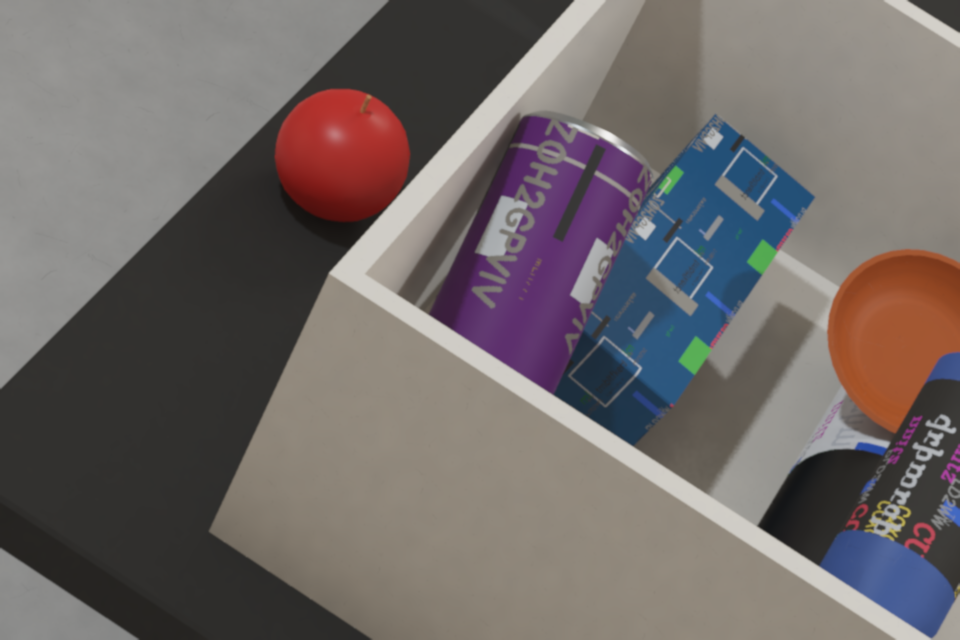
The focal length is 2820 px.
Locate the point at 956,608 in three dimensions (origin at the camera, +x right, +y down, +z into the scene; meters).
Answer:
(0.233, 0.141, 1.380)

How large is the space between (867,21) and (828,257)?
146 millimetres

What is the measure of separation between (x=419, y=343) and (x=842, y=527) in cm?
21.5

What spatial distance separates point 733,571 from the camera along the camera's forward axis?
112.6 cm

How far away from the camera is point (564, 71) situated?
4.399 ft

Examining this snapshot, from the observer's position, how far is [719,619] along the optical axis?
1.14m

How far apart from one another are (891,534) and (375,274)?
0.802 feet

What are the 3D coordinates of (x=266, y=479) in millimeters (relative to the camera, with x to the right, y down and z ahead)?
(-92, 69, 1213)

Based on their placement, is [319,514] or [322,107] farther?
[322,107]

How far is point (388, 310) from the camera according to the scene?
44.55 inches

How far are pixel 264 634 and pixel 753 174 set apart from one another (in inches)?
14.81

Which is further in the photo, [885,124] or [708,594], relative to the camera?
[885,124]

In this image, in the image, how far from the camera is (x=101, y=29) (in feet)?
8.75

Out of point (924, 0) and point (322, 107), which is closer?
point (322, 107)

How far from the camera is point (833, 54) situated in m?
1.44

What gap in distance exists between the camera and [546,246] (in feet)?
4.08

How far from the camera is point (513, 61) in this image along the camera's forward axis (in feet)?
5.09

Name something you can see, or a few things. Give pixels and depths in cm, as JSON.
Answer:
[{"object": "bowl", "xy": [893, 329], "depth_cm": 134.0}, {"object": "can", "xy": [543, 244], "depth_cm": 124.4}]
